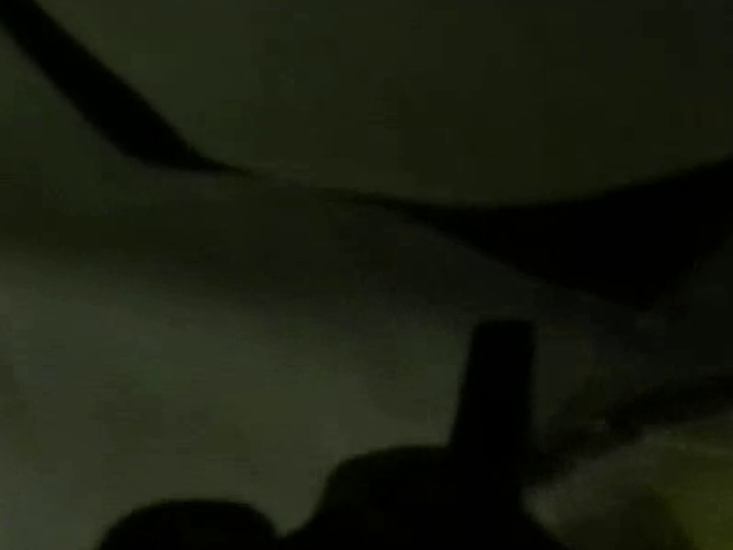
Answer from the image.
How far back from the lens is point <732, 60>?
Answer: 125 millimeters
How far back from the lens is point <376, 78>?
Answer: 130 millimeters
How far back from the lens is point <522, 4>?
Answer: 122 millimeters
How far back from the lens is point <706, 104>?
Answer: 130 millimeters
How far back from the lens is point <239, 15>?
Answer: 126 millimeters
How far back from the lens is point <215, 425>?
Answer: 177 millimeters
